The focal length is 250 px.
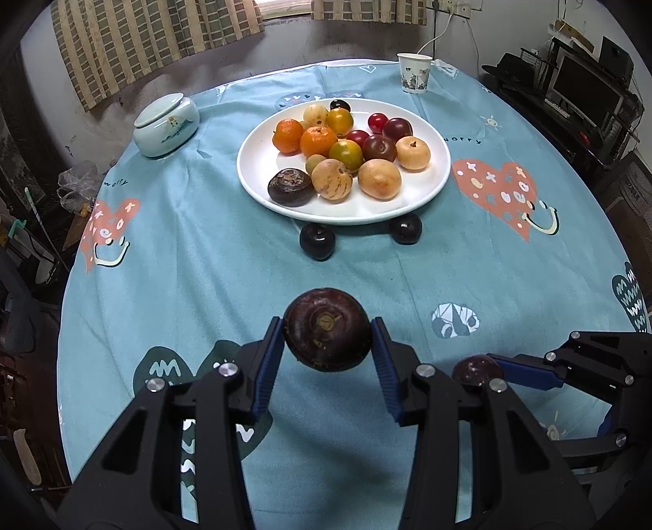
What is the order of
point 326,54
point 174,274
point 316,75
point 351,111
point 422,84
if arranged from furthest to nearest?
point 326,54 → point 316,75 → point 422,84 → point 351,111 → point 174,274

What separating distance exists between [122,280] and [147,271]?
4.4 cm

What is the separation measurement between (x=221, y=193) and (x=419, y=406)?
30.1 cm

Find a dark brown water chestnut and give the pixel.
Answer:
[327, 328]

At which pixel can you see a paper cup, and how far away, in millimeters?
[415,73], 368 millimeters

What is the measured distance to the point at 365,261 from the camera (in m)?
0.228

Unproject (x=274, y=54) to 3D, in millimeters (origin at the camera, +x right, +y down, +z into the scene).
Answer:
(-214, -857, 772)

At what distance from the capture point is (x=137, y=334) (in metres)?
0.197

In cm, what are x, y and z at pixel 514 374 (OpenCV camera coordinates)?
(11.3, 6.9, 10.7)

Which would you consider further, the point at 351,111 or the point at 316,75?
the point at 316,75

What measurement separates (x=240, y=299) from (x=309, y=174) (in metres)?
0.151

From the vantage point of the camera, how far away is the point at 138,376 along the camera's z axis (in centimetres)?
17.3

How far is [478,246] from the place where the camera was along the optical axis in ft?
0.745

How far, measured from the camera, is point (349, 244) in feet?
0.778

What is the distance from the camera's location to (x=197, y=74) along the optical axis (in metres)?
0.750

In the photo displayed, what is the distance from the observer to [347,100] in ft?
1.094

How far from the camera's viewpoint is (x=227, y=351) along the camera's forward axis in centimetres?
18.1

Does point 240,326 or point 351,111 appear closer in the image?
point 240,326

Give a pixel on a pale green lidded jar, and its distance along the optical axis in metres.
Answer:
[166,124], 0.315 metres

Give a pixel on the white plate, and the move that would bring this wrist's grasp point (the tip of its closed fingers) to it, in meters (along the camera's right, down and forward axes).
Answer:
(350, 210), offset (0.025, -0.084, 0.118)

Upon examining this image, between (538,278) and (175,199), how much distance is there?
1.499ft
